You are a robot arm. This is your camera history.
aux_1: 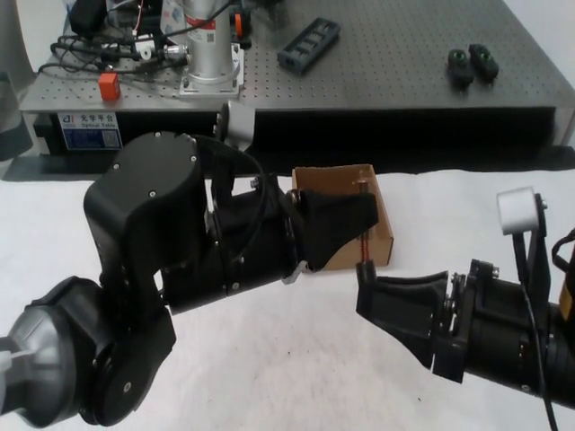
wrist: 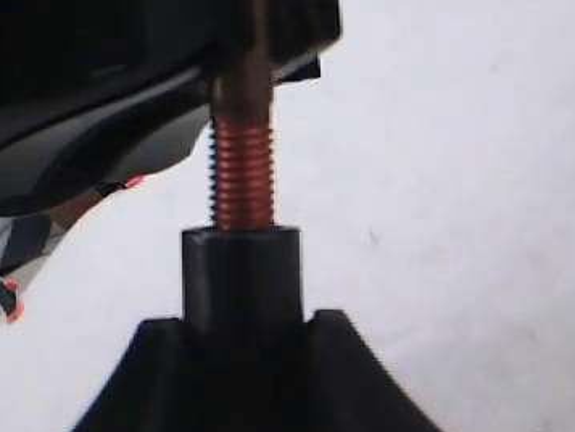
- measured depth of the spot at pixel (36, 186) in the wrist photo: 16.4 cm
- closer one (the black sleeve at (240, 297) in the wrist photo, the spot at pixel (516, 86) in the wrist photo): the black sleeve at (240, 297) in the wrist photo
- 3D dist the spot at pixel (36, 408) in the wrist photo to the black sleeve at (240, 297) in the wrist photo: 51.0 cm
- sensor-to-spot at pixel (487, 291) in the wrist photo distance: 41.1 cm
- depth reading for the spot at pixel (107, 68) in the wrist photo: 12.3 cm
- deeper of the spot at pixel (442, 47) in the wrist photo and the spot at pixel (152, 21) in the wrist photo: the spot at pixel (442, 47) in the wrist photo
